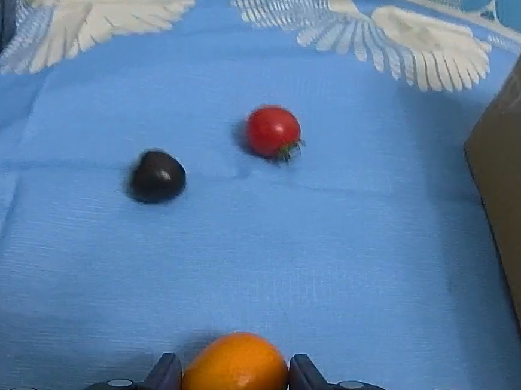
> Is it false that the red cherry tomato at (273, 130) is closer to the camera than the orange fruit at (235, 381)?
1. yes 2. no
1. yes
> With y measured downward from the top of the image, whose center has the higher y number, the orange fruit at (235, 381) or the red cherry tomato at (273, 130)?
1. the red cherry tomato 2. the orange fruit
2. the orange fruit
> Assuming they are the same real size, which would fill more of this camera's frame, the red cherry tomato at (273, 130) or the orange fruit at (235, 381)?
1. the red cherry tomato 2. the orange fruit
2. the orange fruit
